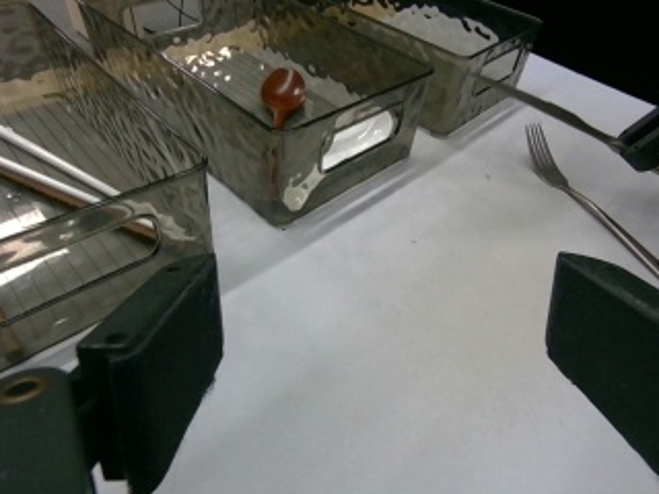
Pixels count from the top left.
Q: Taking depth into account, what's the distance between the point at (15, 50) and the point at (400, 464) (millimeters)? Use a full sentence.
A: The Euclidean distance from the point at (15, 50) to the point at (400, 464) measures 410 mm.
Q: From the camera's point of view, which is nearer: the point at (594, 427) or the point at (128, 359)? Use a full sentence.
A: Looking at the point at (594, 427) and the point at (128, 359), the camera sits closer to the point at (128, 359).
Q: Report the depth value at the point at (15, 50). Give it in millimeters. Use a full sentence.
A: Along the camera's viewing axis, the point at (15, 50) is 361 mm out.
Q: what depth is the point at (398, 210) at
Give it in millimeters. Use a full sentence.
A: Measured from the camera, the point at (398, 210) is 333 mm away.
